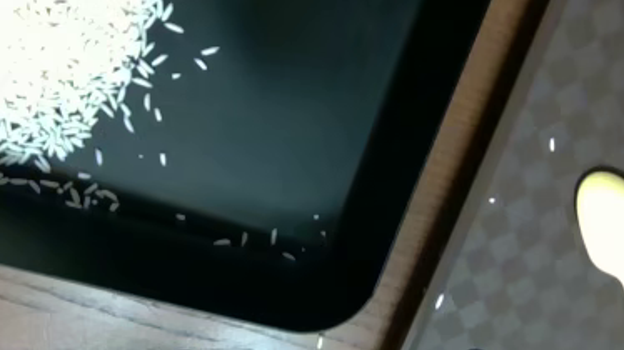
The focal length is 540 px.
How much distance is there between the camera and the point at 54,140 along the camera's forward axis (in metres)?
0.202

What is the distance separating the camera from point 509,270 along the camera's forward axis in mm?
244

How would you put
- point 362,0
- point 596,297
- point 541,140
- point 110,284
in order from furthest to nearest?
point 596,297, point 541,140, point 362,0, point 110,284

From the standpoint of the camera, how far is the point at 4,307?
220 millimetres

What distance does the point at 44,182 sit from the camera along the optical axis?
0.206 meters

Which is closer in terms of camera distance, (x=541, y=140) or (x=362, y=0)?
(x=362, y=0)

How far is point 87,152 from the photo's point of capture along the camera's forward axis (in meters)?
0.205

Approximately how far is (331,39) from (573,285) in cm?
16.2

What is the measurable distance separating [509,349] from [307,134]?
145mm

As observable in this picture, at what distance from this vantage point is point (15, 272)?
0.217 metres

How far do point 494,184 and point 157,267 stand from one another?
5.62 inches

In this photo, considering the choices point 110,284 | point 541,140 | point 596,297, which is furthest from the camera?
point 596,297

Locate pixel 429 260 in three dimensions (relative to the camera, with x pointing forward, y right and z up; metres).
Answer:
(0.240, 0.053, -0.038)

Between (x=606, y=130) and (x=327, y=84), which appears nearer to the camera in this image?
(x=327, y=84)

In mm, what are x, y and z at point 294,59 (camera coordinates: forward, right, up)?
(207, -6, 44)

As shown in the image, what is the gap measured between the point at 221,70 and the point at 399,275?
117 mm

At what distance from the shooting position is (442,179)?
231 millimetres

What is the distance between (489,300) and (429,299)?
32 millimetres

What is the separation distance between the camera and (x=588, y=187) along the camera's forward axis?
235 millimetres

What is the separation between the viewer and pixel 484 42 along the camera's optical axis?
21.8cm

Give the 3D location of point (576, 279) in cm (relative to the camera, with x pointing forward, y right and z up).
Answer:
(25.0, 12.4, -4.9)

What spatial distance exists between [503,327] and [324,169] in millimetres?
117

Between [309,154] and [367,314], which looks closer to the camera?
[309,154]
